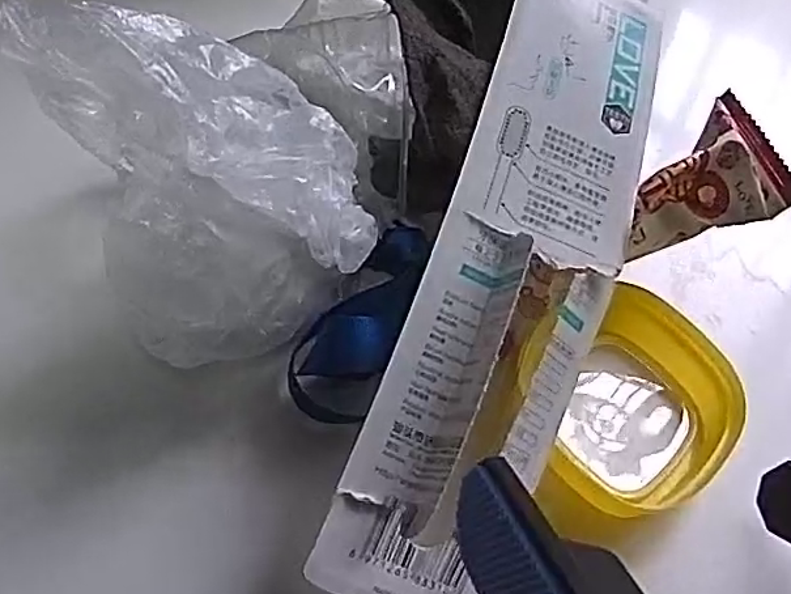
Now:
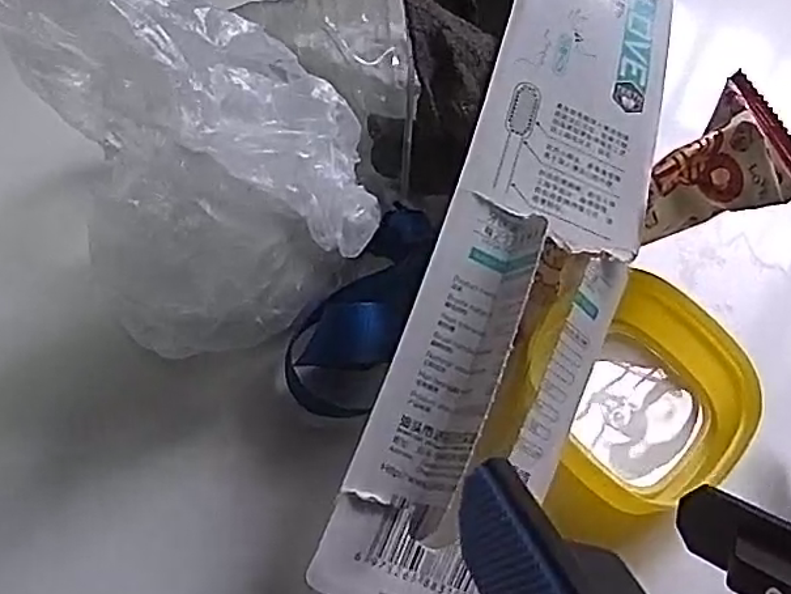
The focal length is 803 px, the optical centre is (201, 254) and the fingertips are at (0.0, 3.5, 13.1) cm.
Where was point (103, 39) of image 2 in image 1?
[115, 75]
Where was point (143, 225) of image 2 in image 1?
[153, 244]
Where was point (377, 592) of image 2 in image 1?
[371, 586]
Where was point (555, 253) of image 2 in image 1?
[542, 269]
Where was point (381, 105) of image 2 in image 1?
[382, 126]
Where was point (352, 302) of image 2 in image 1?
[350, 316]
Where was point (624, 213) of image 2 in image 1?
[609, 230]
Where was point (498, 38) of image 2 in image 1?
[491, 64]
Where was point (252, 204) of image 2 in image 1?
[255, 225]
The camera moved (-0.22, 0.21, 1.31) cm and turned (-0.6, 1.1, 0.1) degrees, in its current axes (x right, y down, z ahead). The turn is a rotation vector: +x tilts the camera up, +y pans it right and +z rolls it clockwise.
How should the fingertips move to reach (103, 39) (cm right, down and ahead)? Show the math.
Same point in image 1: (115, 75)
Lens distortion: small
With the camera's turn undone = (115, 75) rotated by (0.6, -1.1, -0.1) degrees = (99, 66)
Disparity in y = 66 - 39 = 27 px
Pixels from centre = 66 - 254 = -188 px
Depth = (focal length * move down - pixels from centre * move ahead) / disparity = (803 * 0.21 - (-188) * 1.31) / 27 = (168.63 - (-246.28)) / 27 = 414.91 / 27 = 15.4 cm
Right of the camera = (x - centre x) * depth / focal length = (103 - 201) * 15.4 / 803 = -1.9 cm
Down from the camera = (y - centre y) * depth / focal length = (39 - 254) * 15.4 / 803 = -4.1 cm
From the fingertips = (right, down, depth) - fingertips = (-1.9, -4.1, 15.4) - (0.0, 3.5, 13.1) = (-1.9, -7.6, 2.3) cm
Between the fingers? no
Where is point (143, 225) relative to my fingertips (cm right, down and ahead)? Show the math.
Same point in image 1: (153, 244)
Lens distortion: small
With the camera's turn undone = (153, 244) rotated by (0.6, -1.1, -0.1) degrees = (137, 236)
Disparity in y = 236 - 225 = 11 px
Pixels from centre = 236 - 254 = -18 px
Depth = (focal length * move down - pixels from centre * move ahead) / disparity = (803 * 0.21 - (-18) * 1.31) / 11 = (168.63 - (-23.58)) / 11 = 192.21 / 11 = 17.5 cm
Right of the camera = (x - centre x) * depth / focal length = (143 - 201) * 17.5 / 803 = -1.3 cm
Down from the camera = (y - centre y) * depth / focal length = (225 - 254) * 17.5 / 803 = -0.6 cm
From the fingertips = (right, down, depth) - fingertips = (-1.3, -0.6, 17.5) - (0.0, 3.5, 13.1) = (-1.3, -4.1, 4.4) cm
Between the fingers? no
